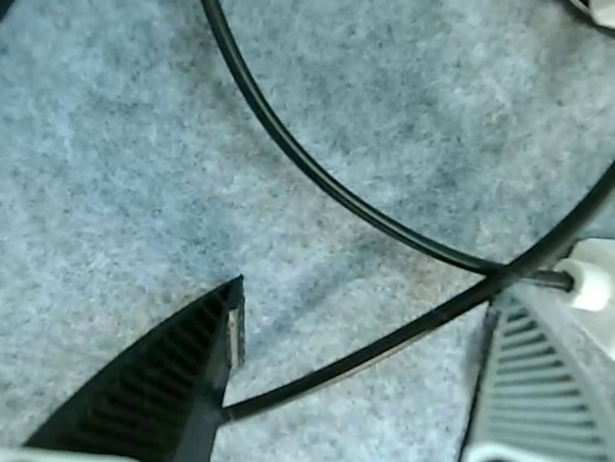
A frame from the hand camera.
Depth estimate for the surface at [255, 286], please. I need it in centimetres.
Approximately 13 cm.

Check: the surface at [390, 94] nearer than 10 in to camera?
Yes.

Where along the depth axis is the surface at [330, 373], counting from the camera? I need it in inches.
About 5 in from the camera.

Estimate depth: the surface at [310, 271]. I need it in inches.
The depth is 5 in.

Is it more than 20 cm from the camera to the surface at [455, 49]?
No.

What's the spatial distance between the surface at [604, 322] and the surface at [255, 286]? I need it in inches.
Somewhere around 3 in.

